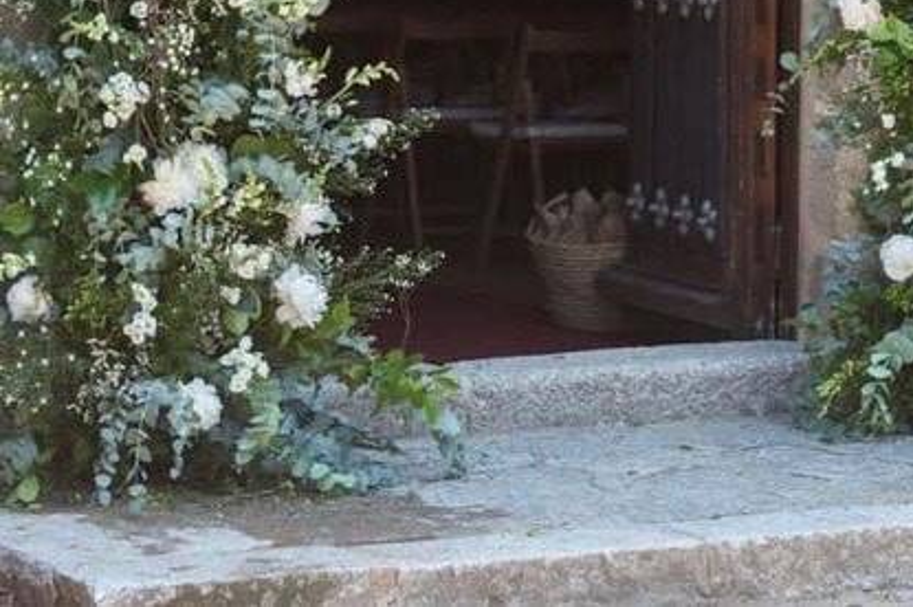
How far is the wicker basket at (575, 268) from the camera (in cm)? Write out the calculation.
Edges: (581, 187), (581, 331)
Physical size ≈ 37.9 cm
Size in pixels = 331 - 187 = 144 px
Focal length ≈ 4770 px
Distance from the camera = focal length × physical size / size in pixels = 4770 × 37.9 / 144 = 1255.4 cm
